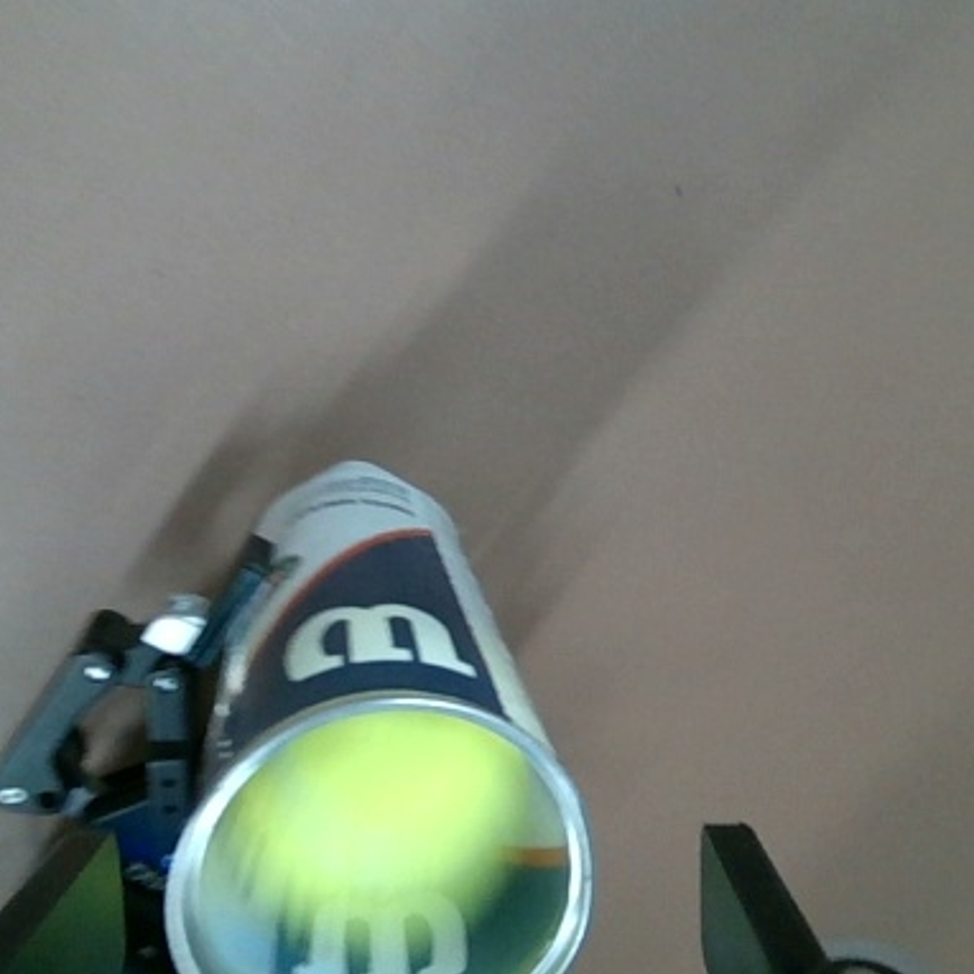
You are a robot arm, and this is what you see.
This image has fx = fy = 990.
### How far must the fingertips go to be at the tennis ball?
0.025 m.

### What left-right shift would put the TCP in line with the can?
0.015 m to the left.

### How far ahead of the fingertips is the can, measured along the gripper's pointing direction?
0.016 m.

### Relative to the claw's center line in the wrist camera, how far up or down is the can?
0.032 m down.

